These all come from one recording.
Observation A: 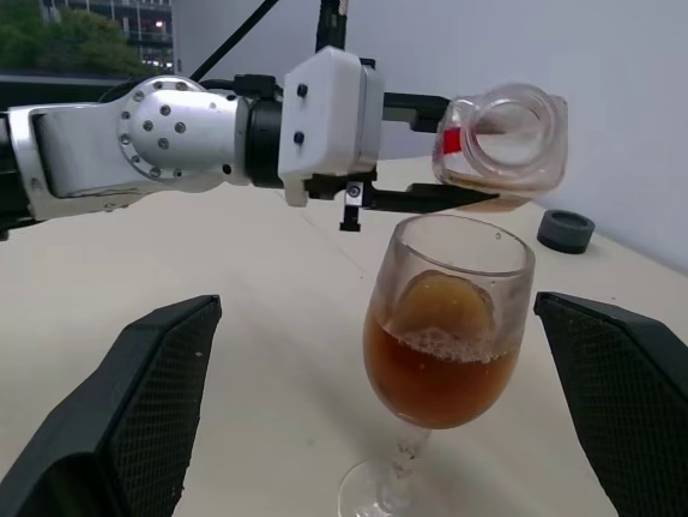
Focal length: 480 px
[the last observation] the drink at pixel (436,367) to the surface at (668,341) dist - 0.140 m
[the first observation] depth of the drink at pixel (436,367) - 0.209 m
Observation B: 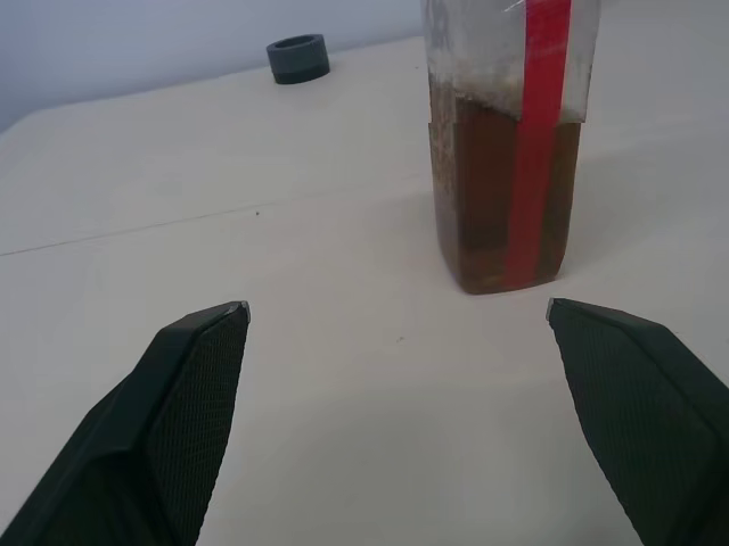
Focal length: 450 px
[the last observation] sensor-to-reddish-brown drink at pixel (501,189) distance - 0.155 m
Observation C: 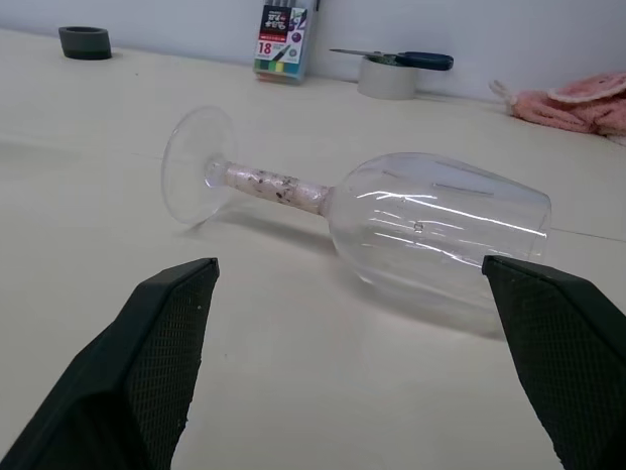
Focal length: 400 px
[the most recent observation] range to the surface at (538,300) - 0.081 m
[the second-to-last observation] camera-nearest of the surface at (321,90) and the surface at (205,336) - the surface at (205,336)
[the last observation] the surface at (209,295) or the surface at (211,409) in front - the surface at (209,295)
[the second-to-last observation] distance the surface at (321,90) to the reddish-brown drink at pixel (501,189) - 0.336 m
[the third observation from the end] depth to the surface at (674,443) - 0.064 m
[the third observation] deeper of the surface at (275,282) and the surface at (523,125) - the surface at (523,125)
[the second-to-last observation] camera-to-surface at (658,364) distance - 0.067 m
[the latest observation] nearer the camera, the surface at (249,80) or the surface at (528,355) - the surface at (528,355)
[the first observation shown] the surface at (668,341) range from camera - 0.073 m
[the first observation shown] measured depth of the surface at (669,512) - 0.064 m
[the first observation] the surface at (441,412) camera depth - 0.221 m
